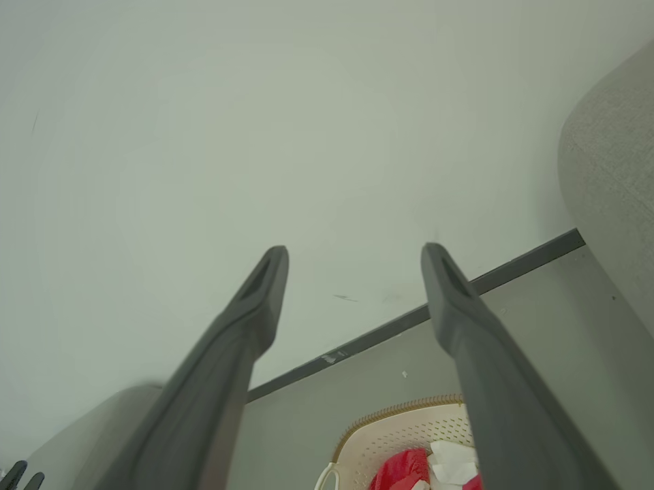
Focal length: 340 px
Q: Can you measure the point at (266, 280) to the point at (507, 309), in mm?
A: ~660 mm
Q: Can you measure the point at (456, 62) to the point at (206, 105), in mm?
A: ~360 mm
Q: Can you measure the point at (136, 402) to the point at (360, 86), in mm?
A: ~1079 mm
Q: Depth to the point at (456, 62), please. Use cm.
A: ~43 cm
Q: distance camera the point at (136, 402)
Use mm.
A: ~1023 mm
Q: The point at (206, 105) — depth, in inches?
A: ~20 in
